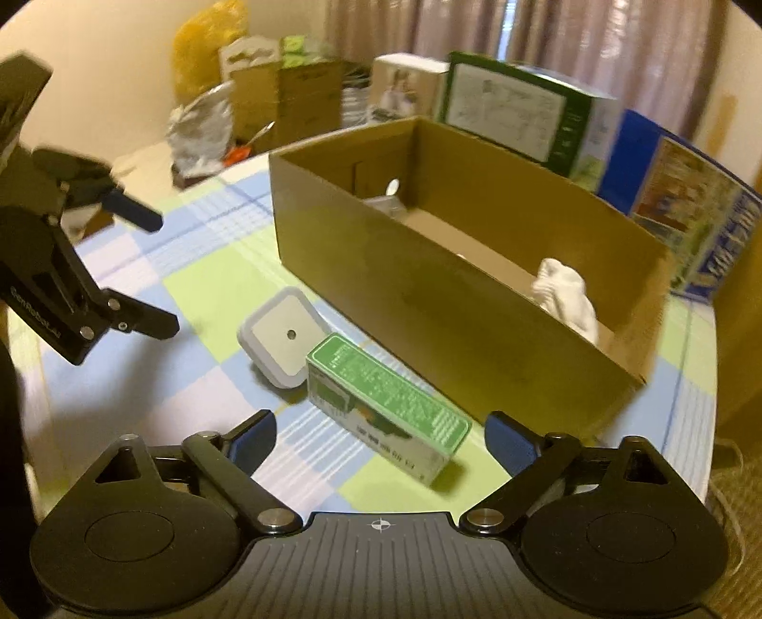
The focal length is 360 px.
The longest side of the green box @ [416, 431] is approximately 11 centimeters.
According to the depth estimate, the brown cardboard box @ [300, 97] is 109 centimeters from the camera.
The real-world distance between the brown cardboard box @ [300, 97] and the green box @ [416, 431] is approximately 131 centimeters.
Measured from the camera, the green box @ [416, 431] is 20 centimeters away.
